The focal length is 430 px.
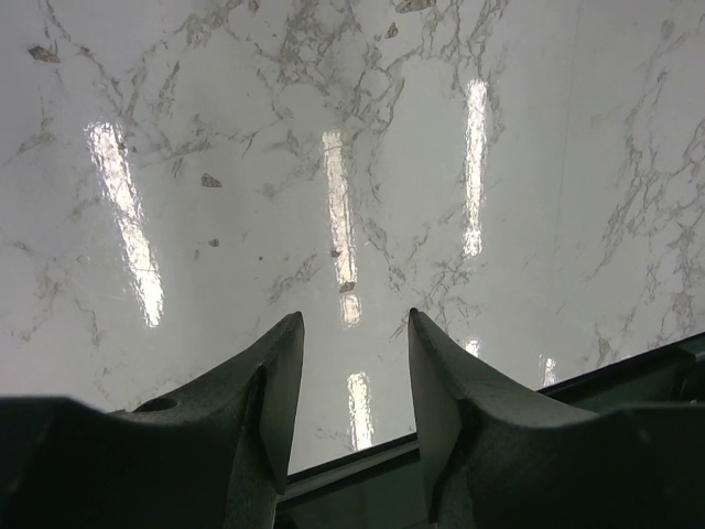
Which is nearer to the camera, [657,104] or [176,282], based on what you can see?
[176,282]

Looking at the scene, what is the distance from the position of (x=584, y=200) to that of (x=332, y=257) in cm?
20.0

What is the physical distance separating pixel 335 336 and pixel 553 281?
182 mm

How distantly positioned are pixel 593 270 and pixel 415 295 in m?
0.164

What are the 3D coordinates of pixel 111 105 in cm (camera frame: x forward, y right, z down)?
(20.0, -11.6, -7.5)

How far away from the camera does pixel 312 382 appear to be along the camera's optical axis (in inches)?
11.54

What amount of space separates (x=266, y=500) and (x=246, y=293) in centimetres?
17.6

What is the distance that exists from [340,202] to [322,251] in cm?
3.2

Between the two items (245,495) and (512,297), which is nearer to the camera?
(245,495)

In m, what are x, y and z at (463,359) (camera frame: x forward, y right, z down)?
(0.099, 0.024, 0.021)

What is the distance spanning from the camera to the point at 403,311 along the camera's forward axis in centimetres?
29.9

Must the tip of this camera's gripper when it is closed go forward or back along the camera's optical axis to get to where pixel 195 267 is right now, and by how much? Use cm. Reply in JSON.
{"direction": "forward", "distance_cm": 9.0}

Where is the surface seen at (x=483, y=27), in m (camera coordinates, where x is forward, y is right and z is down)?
(0.250, 0.073, -0.140)

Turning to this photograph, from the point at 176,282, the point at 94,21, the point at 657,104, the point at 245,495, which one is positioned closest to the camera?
the point at 245,495

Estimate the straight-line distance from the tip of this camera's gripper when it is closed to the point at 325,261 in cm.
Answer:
12.0

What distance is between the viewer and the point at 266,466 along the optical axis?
0.089m

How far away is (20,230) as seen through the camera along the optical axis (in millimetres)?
204

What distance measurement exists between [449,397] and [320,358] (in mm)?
216

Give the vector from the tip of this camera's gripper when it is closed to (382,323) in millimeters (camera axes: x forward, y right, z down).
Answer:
(147, 18, 21)

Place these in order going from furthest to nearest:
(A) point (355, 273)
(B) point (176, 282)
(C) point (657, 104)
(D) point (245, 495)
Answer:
(C) point (657, 104), (A) point (355, 273), (B) point (176, 282), (D) point (245, 495)

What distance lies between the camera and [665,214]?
1.187 ft

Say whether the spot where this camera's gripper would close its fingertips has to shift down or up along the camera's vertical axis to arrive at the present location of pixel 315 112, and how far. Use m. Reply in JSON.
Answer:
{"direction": "up", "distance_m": 0.102}

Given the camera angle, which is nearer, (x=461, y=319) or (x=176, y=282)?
(x=176, y=282)

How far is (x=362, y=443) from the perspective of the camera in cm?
32.9

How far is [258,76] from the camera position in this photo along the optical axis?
0.218m

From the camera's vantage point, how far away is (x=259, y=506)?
83mm

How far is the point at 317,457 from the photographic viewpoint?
1.042 feet
